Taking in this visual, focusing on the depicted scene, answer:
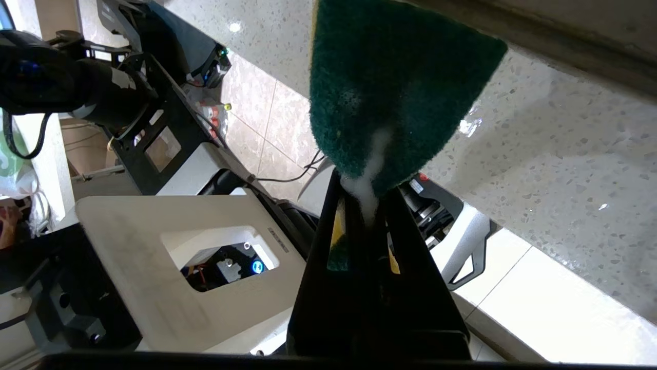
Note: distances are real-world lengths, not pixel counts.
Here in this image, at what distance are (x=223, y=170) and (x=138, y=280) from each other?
0.837 ft

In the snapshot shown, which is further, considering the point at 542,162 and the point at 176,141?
the point at 176,141

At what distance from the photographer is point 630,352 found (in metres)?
0.97

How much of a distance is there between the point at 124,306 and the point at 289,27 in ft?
0.83

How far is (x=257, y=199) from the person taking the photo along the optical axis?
46.5cm

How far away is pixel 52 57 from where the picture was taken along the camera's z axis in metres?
0.39

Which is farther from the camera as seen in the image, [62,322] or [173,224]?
[173,224]

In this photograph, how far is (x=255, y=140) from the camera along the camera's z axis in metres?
1.74

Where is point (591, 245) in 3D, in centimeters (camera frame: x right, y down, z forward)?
(15.6, 3.5, 19.5)

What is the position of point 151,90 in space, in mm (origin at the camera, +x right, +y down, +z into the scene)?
(-276, -149, 510)

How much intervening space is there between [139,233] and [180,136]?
28.3cm

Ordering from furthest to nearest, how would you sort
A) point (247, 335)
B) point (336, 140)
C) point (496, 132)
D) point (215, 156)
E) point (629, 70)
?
point (215, 156) → point (247, 335) → point (496, 132) → point (629, 70) → point (336, 140)

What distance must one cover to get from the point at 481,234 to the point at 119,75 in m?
0.91

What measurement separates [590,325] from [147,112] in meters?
1.32

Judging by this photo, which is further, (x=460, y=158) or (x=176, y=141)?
(x=176, y=141)

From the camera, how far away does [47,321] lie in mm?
203

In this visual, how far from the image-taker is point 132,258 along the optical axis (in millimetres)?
233

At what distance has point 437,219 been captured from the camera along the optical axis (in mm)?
1028

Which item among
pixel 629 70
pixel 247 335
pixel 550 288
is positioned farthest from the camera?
pixel 550 288

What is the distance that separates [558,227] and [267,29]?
0.950 feet

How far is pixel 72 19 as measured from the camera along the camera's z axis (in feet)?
7.91

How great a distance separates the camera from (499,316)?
1.17 m

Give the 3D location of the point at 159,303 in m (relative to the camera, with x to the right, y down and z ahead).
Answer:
(-0.116, 0.080, 0.224)
